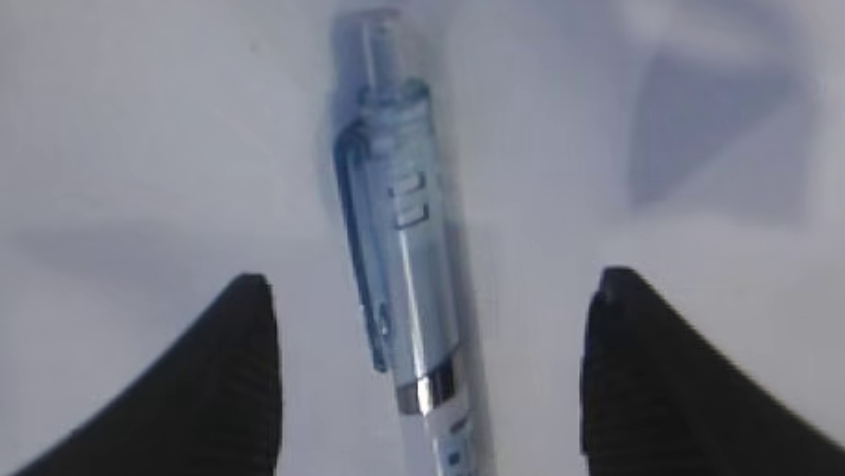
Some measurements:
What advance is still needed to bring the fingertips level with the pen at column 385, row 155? 15 millimetres from the fingertips.
